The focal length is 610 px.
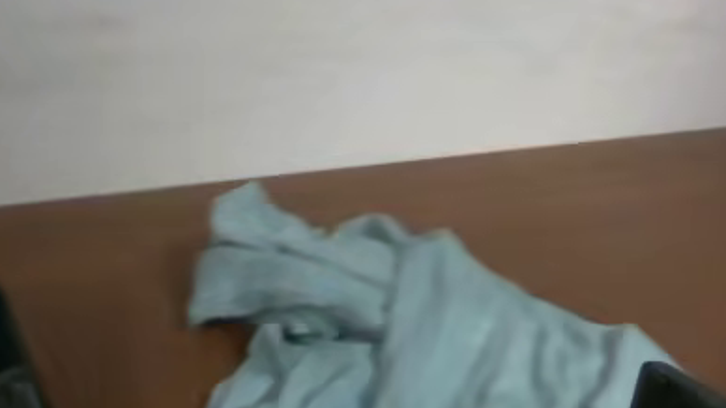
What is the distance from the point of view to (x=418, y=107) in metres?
0.659

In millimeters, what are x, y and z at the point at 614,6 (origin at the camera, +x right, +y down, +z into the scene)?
(276, -217, 668)

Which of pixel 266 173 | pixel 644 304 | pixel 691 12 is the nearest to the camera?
pixel 644 304

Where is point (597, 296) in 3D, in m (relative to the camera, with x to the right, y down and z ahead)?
(0.174, 0.068, 0.459)

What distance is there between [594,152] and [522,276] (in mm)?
292

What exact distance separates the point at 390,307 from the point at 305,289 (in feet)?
0.179

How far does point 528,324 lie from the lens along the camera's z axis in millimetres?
375

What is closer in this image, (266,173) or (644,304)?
(644,304)

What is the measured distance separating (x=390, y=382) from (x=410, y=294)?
0.245 ft

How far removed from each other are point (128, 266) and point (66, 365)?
0.382ft

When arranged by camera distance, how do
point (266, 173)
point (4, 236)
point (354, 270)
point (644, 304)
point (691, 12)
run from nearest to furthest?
point (354, 270) < point (644, 304) < point (4, 236) < point (266, 173) < point (691, 12)

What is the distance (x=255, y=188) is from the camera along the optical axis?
1.561ft

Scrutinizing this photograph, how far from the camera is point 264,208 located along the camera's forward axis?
47.0cm

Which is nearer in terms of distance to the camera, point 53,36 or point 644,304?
point 644,304

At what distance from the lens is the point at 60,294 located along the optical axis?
17.79 inches

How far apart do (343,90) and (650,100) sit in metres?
0.383

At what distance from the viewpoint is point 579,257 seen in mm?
507

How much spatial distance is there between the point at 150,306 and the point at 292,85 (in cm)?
27.1

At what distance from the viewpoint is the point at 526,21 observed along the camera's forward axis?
647mm

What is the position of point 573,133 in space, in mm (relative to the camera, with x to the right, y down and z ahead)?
(250, -84, 729)

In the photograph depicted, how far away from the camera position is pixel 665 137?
0.753m

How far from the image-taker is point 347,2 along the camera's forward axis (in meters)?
0.587

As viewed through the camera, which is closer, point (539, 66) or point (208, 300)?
point (208, 300)
